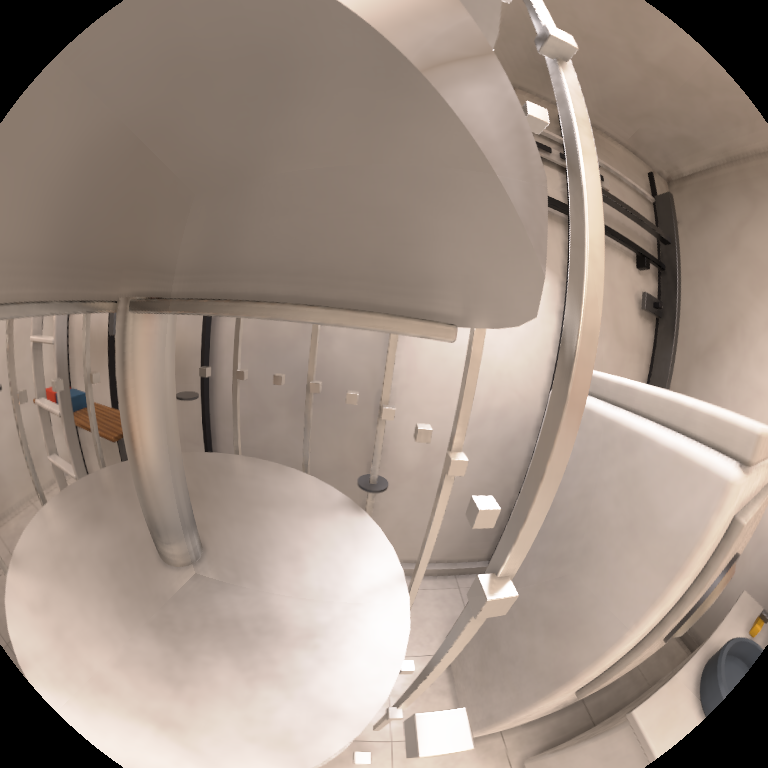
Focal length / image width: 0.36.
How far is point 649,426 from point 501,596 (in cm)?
49.5

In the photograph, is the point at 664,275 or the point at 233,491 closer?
the point at 233,491

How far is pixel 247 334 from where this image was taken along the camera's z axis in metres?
1.270

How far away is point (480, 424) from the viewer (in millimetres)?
1404

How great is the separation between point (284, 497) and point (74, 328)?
7.487 feet

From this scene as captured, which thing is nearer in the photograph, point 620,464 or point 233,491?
point 620,464

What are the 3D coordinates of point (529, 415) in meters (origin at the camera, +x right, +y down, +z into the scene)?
(0.809, 0.175, 1.406)

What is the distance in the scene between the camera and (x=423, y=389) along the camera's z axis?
1.355 metres

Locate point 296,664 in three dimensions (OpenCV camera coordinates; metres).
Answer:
(-0.150, 0.482, 0.289)

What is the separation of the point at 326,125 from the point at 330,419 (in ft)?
4.571

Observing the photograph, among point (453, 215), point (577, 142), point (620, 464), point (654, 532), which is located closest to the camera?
point (453, 215)

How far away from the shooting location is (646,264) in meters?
1.133

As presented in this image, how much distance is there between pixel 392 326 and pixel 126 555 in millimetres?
765

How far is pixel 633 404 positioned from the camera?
0.457 metres

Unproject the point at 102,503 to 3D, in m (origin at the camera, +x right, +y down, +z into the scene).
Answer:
(-0.826, 0.351, 0.464)

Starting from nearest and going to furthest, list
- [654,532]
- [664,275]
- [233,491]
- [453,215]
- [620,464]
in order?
[453,215], [654,532], [620,464], [233,491], [664,275]

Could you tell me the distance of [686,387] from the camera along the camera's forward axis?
1209mm

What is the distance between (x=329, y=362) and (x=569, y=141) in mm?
1251

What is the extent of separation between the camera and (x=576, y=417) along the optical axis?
0.594 ft

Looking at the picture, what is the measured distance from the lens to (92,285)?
0.124m

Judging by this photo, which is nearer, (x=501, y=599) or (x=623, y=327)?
(x=501, y=599)

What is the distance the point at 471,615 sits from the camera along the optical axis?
232mm

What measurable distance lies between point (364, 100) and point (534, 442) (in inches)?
67.51
